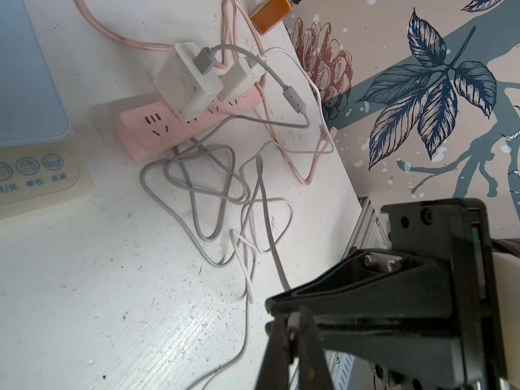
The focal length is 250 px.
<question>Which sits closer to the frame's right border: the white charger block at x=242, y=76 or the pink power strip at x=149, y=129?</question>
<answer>the white charger block</answer>
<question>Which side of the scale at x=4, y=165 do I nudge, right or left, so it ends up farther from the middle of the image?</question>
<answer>right</answer>
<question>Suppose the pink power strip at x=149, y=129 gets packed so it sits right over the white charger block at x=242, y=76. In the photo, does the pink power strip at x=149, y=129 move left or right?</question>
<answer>right</answer>
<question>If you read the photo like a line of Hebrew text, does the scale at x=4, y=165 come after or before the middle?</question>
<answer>after</answer>
